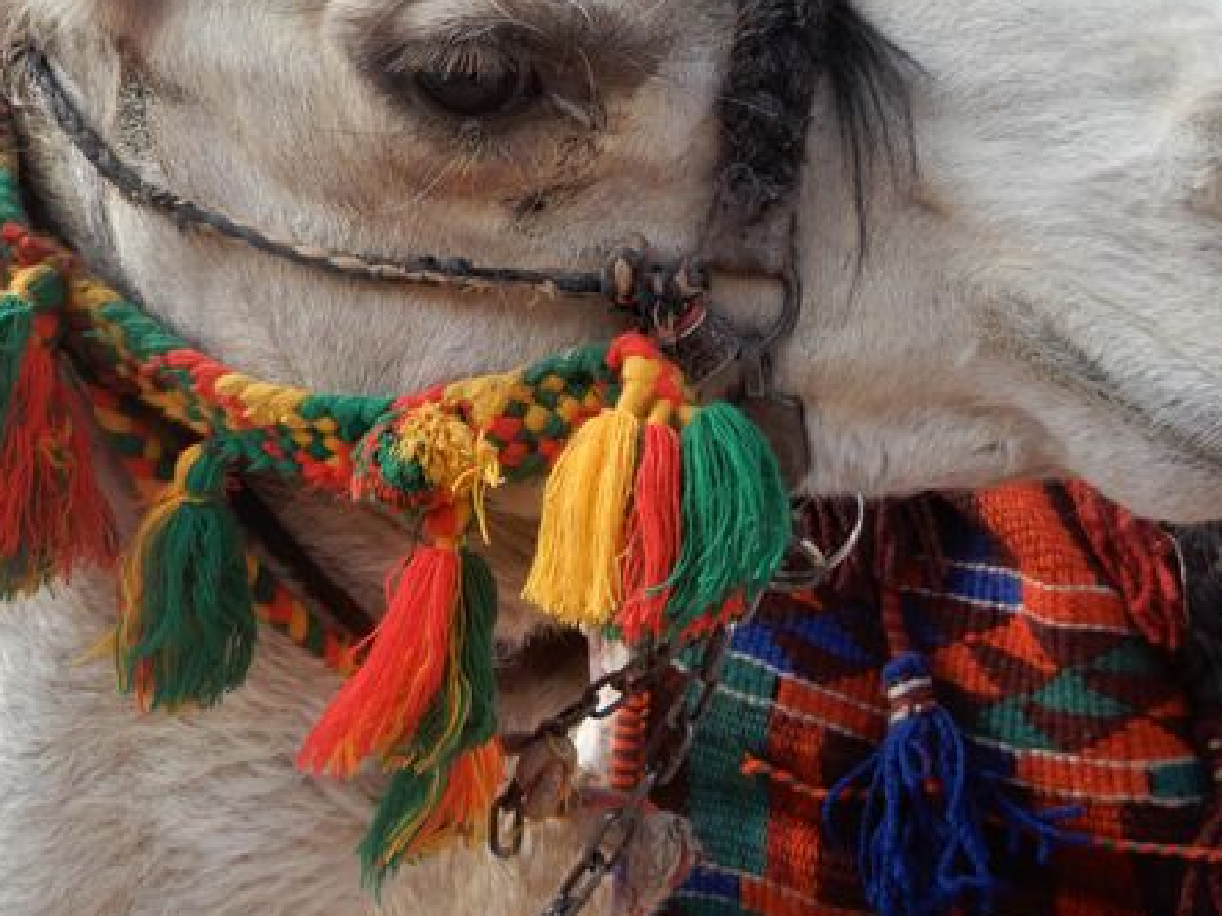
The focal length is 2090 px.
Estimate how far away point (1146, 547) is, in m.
0.926
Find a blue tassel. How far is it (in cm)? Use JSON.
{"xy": [917, 809], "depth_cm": 90.3}
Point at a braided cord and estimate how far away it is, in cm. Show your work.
Position in the image: (288, 246)
Edges: (23, 64), (602, 291)
Size in pixels = √((602 − 23)² + (291 − 64)²) = 622 px
True size ≈ 22.9 cm
Depth = focal length × true size ÷ size in pixels = 2090 × 22.9 ÷ 622 = 76.9 cm
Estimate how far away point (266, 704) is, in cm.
81.7
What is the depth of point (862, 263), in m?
0.757
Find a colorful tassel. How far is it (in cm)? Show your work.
Position in the image: (437, 735)
Edges: (376, 889), (464, 550)
Size in pixels = √((464 − 376)² + (889 − 550)²) = 350 px
True size ≈ 12.9 cm
Depth = focal length × true size ÷ size in pixels = 2090 × 12.9 ÷ 350 = 77.0 cm
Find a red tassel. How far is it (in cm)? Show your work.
Position in the image: (31, 489)
Edges: (9, 591), (53, 315)
Size in pixels = √((53 − 9)² + (591 − 315)²) = 279 px
True size ≈ 10.2 cm
Depth = focal length × true size ÷ size in pixels = 2090 × 10.2 ÷ 279 = 76.4 cm
